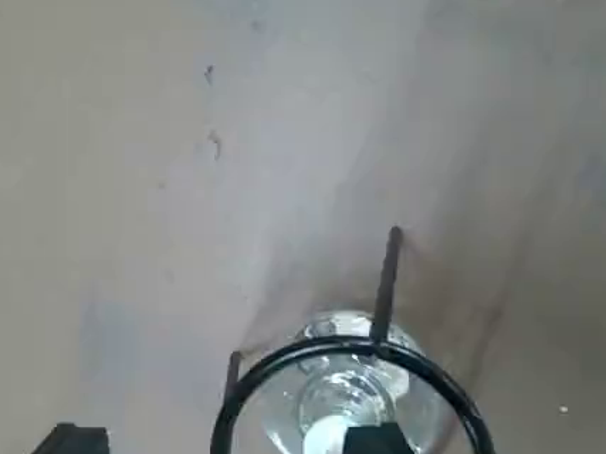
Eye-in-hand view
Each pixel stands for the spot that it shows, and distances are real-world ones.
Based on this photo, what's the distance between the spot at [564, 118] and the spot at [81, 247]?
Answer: ~0.248 m.
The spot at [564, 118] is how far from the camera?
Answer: ~0.257 m.
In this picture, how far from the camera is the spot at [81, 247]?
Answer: ~0.293 m.
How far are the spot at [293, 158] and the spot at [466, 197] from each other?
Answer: ~0.085 m.
